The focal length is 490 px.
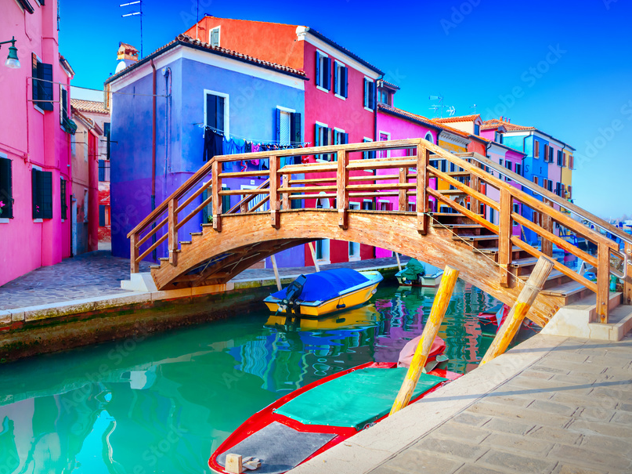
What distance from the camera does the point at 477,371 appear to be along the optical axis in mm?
4186

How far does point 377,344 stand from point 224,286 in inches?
159

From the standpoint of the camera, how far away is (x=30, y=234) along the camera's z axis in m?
12.5

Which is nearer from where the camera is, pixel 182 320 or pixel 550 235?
pixel 550 235

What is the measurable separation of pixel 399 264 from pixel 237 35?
10794 mm

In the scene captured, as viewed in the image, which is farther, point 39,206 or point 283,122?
point 283,122

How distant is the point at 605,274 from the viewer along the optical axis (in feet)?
17.3

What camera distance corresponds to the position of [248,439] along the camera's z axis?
4.70m

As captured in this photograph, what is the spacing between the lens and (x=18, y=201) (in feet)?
37.7

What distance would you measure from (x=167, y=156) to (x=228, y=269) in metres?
5.30

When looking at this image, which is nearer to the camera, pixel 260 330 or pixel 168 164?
pixel 260 330

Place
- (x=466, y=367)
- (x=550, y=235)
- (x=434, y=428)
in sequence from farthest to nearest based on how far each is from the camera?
1. (x=466, y=367)
2. (x=550, y=235)
3. (x=434, y=428)

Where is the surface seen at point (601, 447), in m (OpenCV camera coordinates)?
(1.56, 1.15, 2.73)

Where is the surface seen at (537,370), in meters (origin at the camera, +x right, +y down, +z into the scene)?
(1.85, 1.11, 4.15)

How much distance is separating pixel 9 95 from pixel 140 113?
18.9ft

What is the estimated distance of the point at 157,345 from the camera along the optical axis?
959 centimetres

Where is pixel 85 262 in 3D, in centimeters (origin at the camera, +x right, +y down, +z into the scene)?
(-744, 83, 1574)

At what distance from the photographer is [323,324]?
38.2ft

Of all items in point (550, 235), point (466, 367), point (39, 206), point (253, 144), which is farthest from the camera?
point (253, 144)

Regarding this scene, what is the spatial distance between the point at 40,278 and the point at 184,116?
19.9 ft

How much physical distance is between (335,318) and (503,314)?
418cm

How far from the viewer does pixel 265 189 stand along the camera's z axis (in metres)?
8.04

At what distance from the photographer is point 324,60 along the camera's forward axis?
62.7 feet
